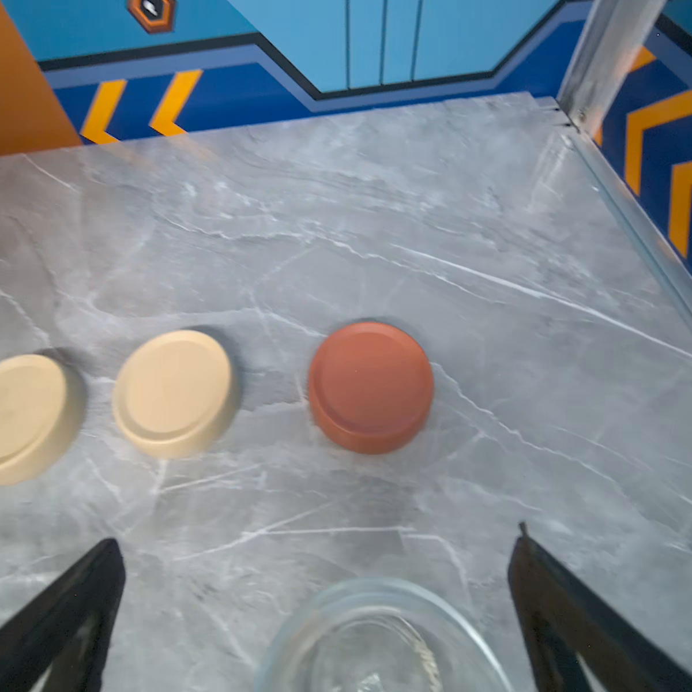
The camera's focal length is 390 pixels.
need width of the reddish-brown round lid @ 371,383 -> About 8.0 centimetres
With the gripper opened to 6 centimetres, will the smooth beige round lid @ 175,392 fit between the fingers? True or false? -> False
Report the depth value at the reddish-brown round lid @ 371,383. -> About 25.6 centimetres
